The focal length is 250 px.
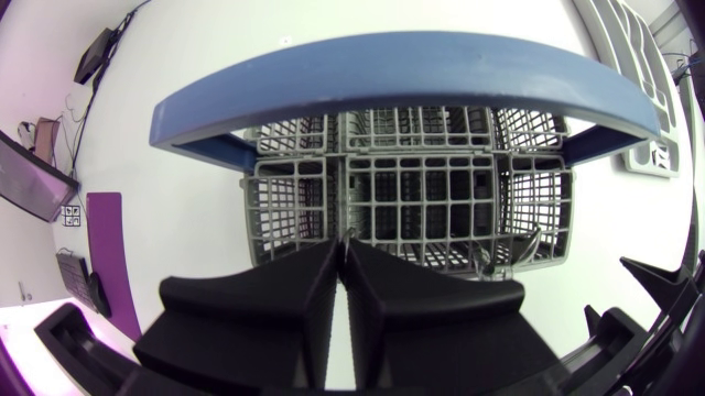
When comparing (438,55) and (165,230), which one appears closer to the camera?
(438,55)

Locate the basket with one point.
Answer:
(442, 188)

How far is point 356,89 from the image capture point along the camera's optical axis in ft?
0.146

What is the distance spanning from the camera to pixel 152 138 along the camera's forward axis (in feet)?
0.223

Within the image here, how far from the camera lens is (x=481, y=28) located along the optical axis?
0.248 metres

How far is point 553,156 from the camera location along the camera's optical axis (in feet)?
0.374

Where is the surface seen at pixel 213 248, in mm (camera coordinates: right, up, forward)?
(-173, -92, 295)

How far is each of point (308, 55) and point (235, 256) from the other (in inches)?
11.77

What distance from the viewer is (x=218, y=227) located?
0.295 m

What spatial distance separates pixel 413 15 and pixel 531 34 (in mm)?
179

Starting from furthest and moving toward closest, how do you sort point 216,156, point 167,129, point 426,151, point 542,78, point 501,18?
1. point 501,18
2. point 426,151
3. point 216,156
4. point 167,129
5. point 542,78

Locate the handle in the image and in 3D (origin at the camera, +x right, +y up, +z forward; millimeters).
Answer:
(398, 66), at (11, 21, 43)

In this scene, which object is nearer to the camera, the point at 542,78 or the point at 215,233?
the point at 542,78

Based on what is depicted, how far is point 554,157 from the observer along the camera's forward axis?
0.115 meters

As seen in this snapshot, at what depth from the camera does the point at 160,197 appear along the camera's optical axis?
1.063ft

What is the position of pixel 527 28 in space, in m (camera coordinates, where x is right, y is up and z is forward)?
(0.265, 0.218, 0.234)

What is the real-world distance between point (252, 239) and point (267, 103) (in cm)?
12.2

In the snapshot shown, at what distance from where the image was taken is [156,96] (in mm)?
350

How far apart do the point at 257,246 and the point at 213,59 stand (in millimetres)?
327
